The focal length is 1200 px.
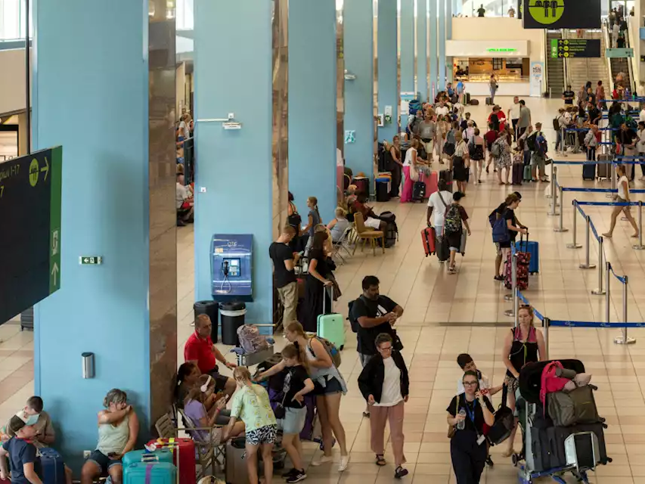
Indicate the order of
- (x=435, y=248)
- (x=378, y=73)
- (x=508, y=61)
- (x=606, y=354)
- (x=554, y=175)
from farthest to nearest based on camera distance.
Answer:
(x=508, y=61) > (x=378, y=73) > (x=554, y=175) > (x=435, y=248) > (x=606, y=354)

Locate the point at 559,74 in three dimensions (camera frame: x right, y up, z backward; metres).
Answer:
(12.38, 8.77, -62.34)

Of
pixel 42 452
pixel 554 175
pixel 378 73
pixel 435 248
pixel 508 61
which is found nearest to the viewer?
pixel 42 452

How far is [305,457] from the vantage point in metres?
11.0

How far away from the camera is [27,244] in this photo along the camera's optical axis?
923 centimetres

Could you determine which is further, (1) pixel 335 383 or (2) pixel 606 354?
(2) pixel 606 354

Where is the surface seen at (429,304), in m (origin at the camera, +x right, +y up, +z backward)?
(1.52, -0.89, -17.07)

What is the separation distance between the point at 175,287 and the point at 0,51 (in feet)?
32.2

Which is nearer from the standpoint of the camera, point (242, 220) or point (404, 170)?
point (242, 220)

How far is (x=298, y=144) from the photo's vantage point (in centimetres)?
2097

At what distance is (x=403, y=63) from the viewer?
43.1 metres

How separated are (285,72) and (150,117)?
6.16m

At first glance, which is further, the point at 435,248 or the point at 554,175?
the point at 554,175

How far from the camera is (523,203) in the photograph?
26.2 m

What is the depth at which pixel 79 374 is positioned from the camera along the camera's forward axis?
10660mm

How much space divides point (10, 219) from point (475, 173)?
2262 cm

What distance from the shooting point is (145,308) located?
10.6 meters

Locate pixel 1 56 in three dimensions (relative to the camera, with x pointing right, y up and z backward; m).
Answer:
(-5.22, 3.03, -19.90)

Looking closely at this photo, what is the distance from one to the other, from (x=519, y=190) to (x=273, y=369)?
61.1 ft

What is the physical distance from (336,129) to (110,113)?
11368mm

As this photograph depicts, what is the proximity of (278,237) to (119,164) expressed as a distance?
5.43 metres

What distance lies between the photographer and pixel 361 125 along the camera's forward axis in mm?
26727

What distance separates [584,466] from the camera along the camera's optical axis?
9.36 metres
